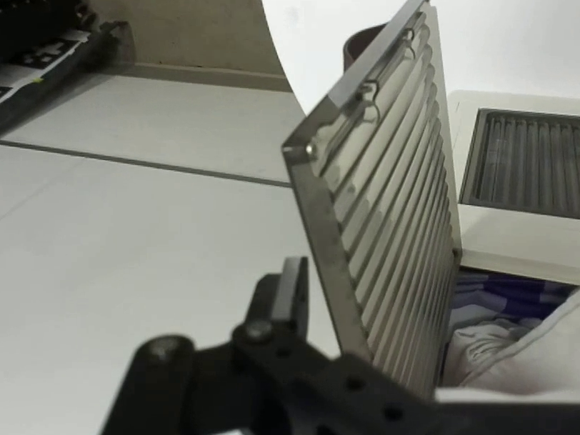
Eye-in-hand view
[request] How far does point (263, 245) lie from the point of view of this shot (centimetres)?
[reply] 90.7 centimetres
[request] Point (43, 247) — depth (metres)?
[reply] 0.980 metres
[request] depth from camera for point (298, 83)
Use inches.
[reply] 28.8 inches
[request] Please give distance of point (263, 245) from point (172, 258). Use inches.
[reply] 6.0 inches
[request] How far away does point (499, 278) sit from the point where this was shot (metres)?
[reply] 0.398 metres
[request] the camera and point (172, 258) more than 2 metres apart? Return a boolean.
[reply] False
